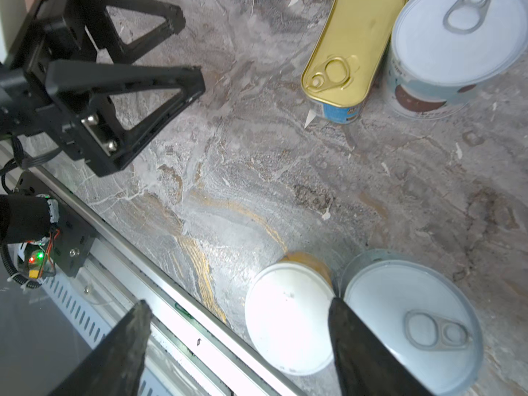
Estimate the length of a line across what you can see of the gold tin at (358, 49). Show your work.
Real span ≈ 5.3 cm
Endpoints: (321, 33), (381, 59)
Span in pixels = √((381 - 321)² + (59 - 33)²) = 65 px
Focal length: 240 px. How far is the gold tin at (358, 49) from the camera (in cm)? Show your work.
Distance from the camera = focal length × real span / span in pixels = 240 × 5.3 / 65 = 19.6 cm
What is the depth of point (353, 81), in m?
0.196
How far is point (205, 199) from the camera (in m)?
0.286
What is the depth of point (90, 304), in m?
0.328
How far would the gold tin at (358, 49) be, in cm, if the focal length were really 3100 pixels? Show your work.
Distance from the camera = focal length × real span / span in pixels = 3100 × 5.3 / 65 = 252.8 cm
